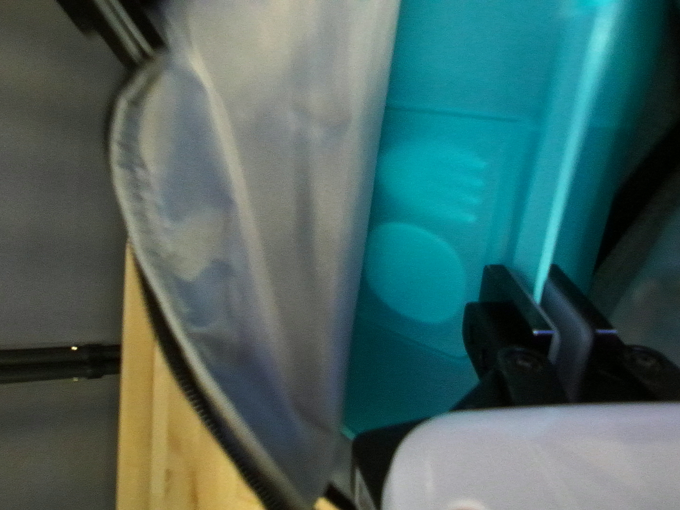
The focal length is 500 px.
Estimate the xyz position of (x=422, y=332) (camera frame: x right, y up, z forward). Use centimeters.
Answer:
(3.1, -2.9, 18.7)

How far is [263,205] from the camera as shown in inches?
7.08

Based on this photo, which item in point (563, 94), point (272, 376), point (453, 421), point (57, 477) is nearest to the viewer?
point (453, 421)

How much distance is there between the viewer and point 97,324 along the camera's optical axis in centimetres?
70.2

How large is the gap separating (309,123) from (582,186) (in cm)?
9.9

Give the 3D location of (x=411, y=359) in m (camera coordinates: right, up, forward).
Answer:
(0.027, -0.040, 0.191)

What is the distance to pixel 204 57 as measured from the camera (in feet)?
0.591

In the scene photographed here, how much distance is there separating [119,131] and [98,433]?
642mm

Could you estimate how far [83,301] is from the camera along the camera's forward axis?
2.270ft

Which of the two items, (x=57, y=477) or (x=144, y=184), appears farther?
(x=57, y=477)

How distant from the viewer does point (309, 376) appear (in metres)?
0.174

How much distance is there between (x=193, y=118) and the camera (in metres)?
0.178

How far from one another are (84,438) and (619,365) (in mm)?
729

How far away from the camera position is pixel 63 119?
2.251ft

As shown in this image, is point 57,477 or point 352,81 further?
point 57,477

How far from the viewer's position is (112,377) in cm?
70.3

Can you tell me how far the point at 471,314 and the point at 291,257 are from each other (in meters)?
0.067
